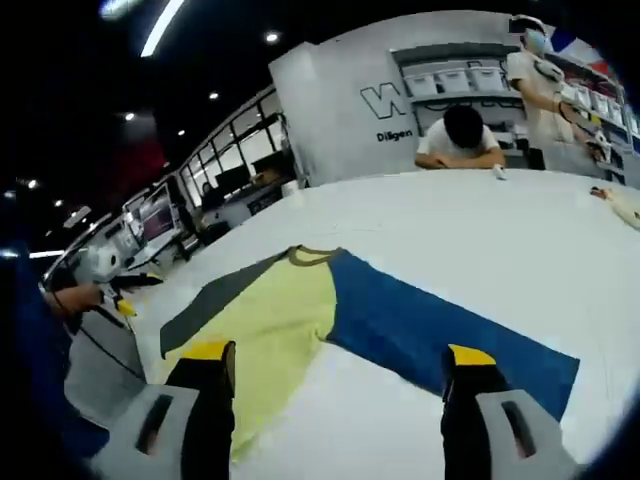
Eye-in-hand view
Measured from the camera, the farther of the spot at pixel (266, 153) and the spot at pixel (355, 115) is the spot at pixel (266, 153).
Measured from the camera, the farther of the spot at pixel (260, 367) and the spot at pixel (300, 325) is the spot at pixel (300, 325).
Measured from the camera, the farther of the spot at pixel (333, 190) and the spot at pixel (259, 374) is the spot at pixel (333, 190).
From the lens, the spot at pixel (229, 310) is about 38.0 centimetres away.
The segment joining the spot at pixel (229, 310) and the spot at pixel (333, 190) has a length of 81.1 centimetres.
